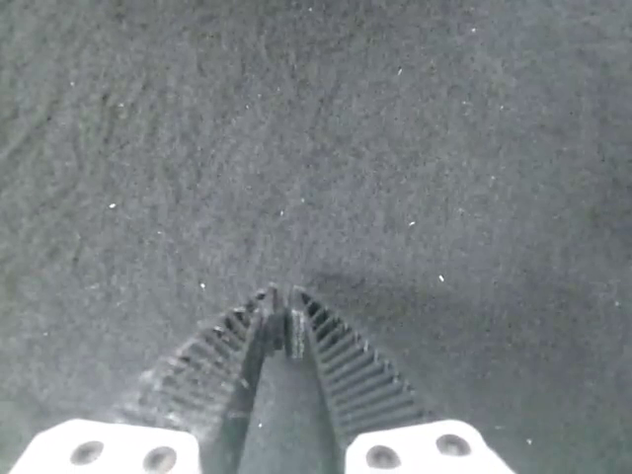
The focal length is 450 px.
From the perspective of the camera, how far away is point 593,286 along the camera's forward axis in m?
0.14

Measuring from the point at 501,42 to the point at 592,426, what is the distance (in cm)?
12.4

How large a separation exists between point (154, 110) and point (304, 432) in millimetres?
112

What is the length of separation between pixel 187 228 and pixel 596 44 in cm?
14.6

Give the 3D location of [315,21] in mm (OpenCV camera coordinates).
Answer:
(2, -69, 149)

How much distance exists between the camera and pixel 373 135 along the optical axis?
146 mm

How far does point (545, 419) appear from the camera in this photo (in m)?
0.14

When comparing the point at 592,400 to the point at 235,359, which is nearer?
the point at 235,359

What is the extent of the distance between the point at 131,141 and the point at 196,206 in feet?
0.10

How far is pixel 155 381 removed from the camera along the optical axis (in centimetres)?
9.0

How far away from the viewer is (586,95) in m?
0.14

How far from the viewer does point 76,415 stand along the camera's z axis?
141 mm

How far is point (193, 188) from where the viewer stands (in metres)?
0.15

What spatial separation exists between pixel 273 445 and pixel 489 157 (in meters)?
0.11

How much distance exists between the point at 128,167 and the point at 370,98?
8.2cm

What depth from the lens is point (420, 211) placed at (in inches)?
5.65

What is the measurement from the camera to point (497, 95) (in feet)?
0.48

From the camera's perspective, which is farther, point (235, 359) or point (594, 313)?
point (594, 313)

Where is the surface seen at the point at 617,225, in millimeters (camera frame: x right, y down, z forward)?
(97, -2, 142)

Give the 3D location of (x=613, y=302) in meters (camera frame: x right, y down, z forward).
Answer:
(0.094, 0.022, 0.140)
